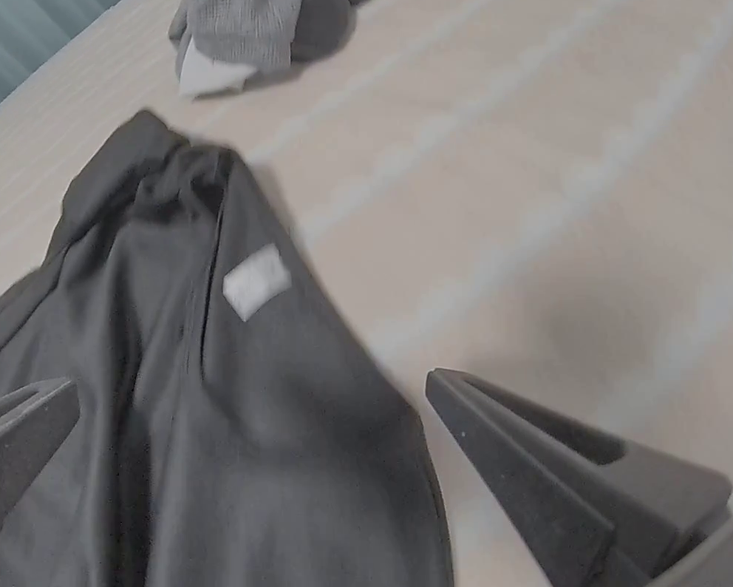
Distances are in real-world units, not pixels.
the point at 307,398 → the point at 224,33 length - 24.2 centimetres
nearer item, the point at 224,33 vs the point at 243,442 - The point at 243,442
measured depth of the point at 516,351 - 15.3 centimetres
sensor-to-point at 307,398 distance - 15.6 centimetres
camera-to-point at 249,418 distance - 16.4 centimetres
